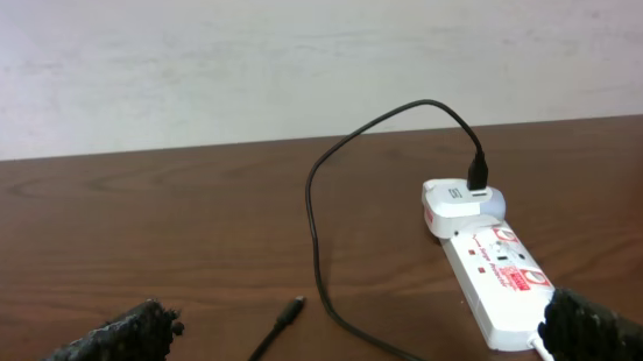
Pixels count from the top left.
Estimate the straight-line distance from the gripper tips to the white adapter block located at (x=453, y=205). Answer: 261mm
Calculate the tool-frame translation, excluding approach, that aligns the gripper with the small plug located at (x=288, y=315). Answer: 47mm left and 143mm down
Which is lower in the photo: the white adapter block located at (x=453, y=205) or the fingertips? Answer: the fingertips
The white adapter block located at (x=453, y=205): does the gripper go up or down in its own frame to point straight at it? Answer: down
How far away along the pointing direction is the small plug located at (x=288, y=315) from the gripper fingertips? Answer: 163mm
